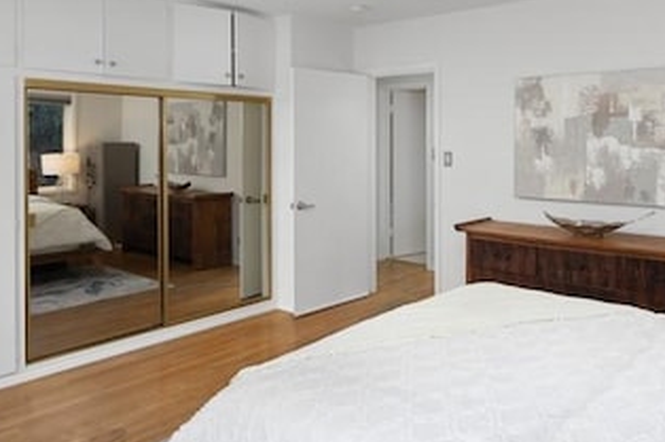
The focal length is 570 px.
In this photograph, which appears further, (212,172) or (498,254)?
(212,172)

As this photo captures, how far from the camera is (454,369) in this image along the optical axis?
1.81 meters

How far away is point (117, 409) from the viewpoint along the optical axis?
349cm

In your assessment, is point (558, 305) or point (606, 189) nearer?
point (558, 305)

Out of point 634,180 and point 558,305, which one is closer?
point 558,305

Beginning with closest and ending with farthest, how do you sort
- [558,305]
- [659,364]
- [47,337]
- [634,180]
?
[659,364]
[558,305]
[634,180]
[47,337]

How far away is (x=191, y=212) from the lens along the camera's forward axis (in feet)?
15.1

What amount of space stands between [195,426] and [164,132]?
2.92 meters

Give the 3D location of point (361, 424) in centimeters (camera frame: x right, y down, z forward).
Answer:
(9, 51, 153)

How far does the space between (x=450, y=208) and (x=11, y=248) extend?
112 inches

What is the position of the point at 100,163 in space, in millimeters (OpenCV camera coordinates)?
(-1439, -399, 4193)

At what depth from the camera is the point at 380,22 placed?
488 cm

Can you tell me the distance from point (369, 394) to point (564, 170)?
2.73m

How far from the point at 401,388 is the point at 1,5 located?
3322 millimetres

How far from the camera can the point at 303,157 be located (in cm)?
479

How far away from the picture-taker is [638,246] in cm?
306

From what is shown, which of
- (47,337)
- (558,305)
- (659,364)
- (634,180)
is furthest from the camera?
(47,337)

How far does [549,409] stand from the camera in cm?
149

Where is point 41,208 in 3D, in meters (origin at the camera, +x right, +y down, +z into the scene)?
(-1.69, -0.11, 4.02)

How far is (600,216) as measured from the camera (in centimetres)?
367

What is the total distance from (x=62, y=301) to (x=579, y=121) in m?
3.54

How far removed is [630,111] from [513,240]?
1.15 meters

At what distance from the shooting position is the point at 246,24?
15.2 ft
